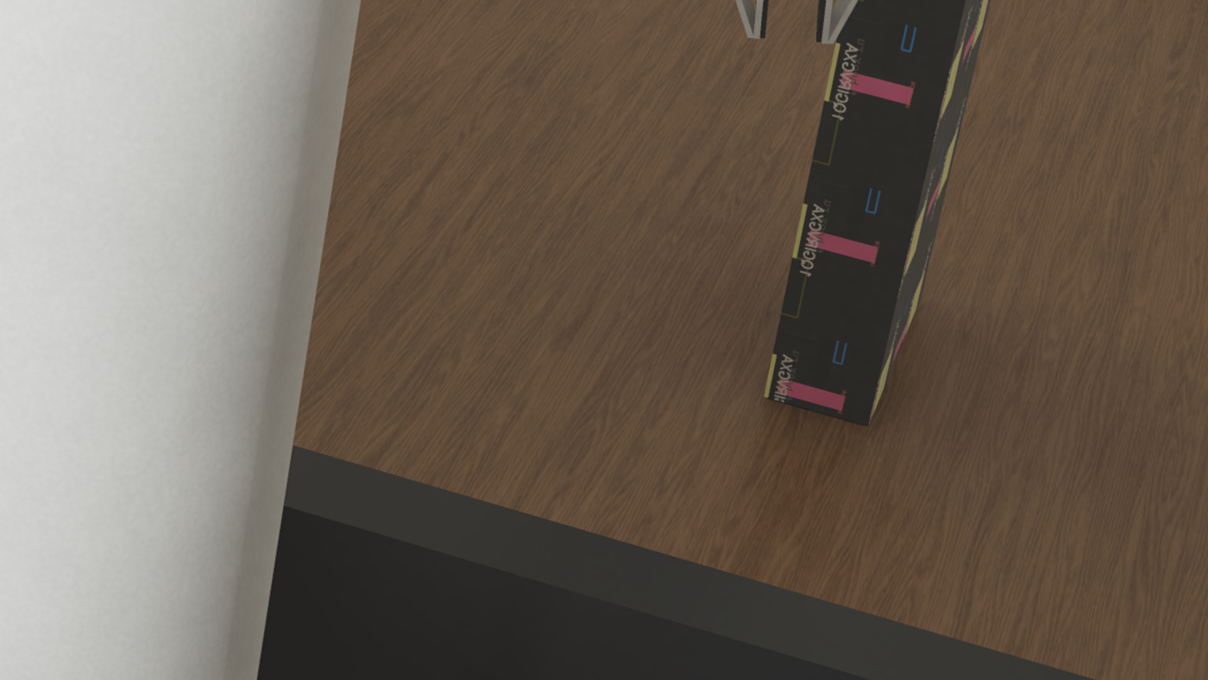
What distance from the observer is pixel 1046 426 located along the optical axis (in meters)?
2.575

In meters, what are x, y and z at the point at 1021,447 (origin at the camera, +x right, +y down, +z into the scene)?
(0.387, 0.100, 2.539)

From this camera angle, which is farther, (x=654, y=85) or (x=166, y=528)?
(x=654, y=85)

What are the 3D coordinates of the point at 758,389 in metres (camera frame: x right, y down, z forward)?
(0.144, 0.046, 2.560)

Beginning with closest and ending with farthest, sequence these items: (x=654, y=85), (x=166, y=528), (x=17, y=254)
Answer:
(x=17, y=254), (x=166, y=528), (x=654, y=85)

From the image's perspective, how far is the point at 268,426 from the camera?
36.5 cm

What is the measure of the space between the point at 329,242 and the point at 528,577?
2172 millimetres

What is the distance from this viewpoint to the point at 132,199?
13.06 inches

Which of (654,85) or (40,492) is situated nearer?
(40,492)

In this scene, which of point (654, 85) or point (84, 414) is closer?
point (84, 414)

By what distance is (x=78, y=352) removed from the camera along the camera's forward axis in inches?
13.33

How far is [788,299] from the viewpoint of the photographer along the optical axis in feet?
8.156

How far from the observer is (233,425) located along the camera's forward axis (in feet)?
1.171

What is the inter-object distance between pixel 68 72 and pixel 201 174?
0.021 meters

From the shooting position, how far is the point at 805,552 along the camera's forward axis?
2.349m

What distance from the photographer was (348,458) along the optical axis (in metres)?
2.373

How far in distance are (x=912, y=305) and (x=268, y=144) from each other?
2.342m

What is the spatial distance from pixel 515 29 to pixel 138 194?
282.9 centimetres

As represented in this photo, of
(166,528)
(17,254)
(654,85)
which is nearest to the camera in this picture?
(17,254)

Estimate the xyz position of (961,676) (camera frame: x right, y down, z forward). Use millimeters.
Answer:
(68, 64, 518)

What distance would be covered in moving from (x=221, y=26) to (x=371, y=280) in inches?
91.00

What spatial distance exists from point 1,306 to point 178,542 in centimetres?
4.2

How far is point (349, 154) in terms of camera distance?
2.836 metres
